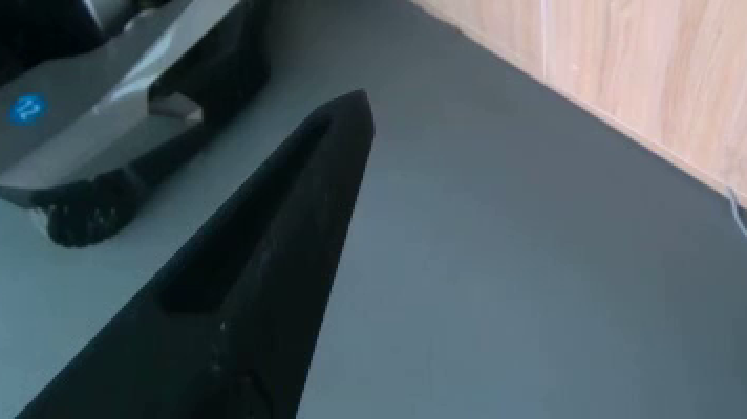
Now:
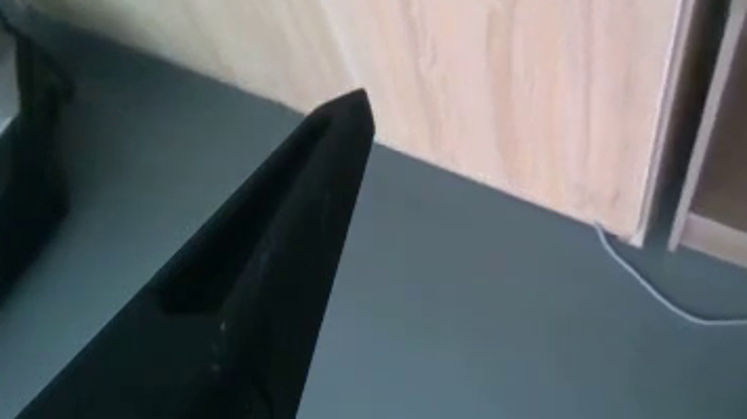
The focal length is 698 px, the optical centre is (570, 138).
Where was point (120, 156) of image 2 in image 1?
[315, 47]
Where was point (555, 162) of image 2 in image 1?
[714, 122]
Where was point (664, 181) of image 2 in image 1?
out of view
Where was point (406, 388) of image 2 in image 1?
[530, 303]
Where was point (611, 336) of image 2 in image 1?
[729, 302]
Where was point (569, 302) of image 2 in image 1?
[693, 263]
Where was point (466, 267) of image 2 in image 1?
[602, 209]
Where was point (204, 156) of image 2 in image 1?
[385, 61]
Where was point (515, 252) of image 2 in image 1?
[649, 206]
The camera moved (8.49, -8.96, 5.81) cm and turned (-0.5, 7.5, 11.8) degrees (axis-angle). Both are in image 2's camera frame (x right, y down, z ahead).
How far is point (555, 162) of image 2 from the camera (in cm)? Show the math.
In image 1: (714, 122)
Lens distortion: small
Corrected for the turn = (714, 122) rotated by (0.5, -7.5, -11.8) degrees = (615, 97)
Shift in y = 97 - 162 = -65 px
Pixels from centre = 97 - 138 = -41 px
Depth = (focal length * move down - pixels from centre * move ahead) / shift = (698 * (-8.96) - (-41) * 5.81) / (-65) = (-6254.08 - (-238.21)) / (-65) = -6015.87 / (-65) = 92.6 cm
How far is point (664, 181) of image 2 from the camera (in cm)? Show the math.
In image 1: out of view, so can't triangulate
Estimated depth ≈ 97.1 cm
